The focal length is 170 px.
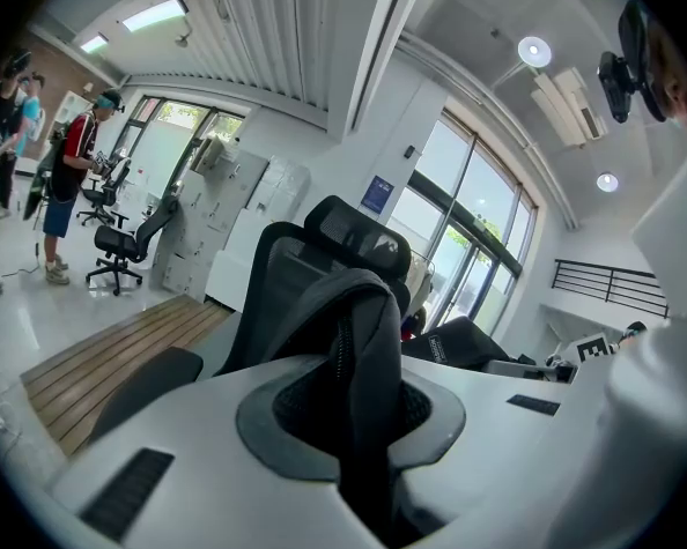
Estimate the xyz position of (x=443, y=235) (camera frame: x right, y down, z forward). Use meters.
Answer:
(1.662, -0.642, 2.619)

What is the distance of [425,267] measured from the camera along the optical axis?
2.171 metres

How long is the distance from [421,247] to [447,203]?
0.878 meters

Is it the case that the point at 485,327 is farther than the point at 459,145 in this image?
Yes

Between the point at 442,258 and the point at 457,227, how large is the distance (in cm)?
62.3

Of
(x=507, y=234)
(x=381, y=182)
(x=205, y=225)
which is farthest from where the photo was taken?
(x=507, y=234)

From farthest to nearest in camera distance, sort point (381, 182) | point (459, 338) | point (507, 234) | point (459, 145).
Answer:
point (507, 234) > point (459, 145) > point (381, 182) > point (459, 338)

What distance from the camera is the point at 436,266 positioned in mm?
2699

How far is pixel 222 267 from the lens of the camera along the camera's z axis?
1.563 metres

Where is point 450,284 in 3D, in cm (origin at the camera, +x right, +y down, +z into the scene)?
(186.9, 19.7, 277.7)

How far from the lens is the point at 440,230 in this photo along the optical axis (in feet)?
8.424

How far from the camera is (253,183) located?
4.984 feet

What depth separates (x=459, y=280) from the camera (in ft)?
9.130

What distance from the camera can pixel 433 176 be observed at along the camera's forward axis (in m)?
2.388

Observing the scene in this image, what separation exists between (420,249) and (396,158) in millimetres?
1383

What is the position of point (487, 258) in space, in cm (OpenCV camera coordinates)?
(280.3, -28.7, 282.0)

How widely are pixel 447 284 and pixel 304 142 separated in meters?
3.102

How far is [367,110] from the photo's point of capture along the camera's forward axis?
1557 mm

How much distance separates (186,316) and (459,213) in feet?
12.794

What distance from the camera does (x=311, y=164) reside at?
1.911 metres

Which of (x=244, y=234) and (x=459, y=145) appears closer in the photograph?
(x=244, y=234)

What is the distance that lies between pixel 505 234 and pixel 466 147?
1.921 meters

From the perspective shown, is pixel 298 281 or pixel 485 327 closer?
pixel 298 281
